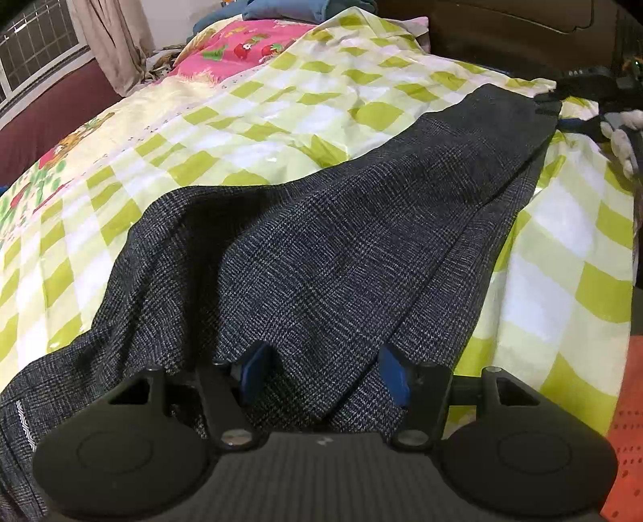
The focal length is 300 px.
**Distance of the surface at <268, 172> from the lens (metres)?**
Approximately 0.271 metres.

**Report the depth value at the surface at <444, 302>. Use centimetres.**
Approximately 16.7 centimetres.

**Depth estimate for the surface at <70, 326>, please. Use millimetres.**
Approximately 201 millimetres.

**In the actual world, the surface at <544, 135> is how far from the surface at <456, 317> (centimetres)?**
Approximately 25.1 centimetres.

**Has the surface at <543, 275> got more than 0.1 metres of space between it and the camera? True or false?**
True.

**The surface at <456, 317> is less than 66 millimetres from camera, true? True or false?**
False.

